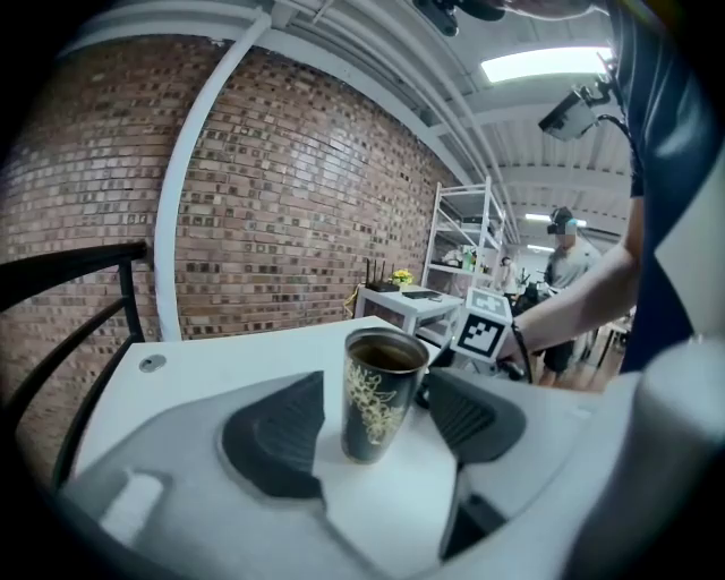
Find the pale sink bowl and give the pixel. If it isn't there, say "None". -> None
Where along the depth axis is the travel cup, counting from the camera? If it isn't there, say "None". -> 0.12 meters
